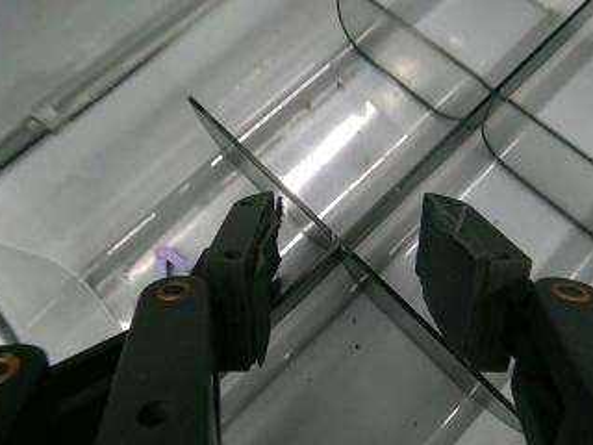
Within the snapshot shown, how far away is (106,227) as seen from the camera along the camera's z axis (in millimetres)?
132

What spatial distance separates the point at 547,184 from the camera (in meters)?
0.120

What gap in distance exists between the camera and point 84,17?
163 mm

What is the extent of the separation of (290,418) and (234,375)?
19 mm

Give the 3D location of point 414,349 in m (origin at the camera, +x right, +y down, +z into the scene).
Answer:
(0.033, 0.035, 0.110)

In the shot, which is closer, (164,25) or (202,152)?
(202,152)

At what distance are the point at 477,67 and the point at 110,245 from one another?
5.35 inches

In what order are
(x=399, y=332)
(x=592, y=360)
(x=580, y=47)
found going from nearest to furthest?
(x=592, y=360)
(x=399, y=332)
(x=580, y=47)

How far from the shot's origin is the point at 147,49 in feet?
0.508

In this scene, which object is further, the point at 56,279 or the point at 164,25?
the point at 164,25

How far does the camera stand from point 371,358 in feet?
0.363

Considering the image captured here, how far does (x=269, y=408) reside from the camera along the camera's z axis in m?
0.110

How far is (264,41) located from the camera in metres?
0.148

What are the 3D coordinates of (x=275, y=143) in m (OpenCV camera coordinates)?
(-0.007, -0.026, 0.135)

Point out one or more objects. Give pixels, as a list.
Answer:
- divider (299, 208)

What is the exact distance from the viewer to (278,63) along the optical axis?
14.4cm

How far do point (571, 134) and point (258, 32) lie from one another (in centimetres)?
11.4

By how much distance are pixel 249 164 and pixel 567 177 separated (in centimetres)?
9.9
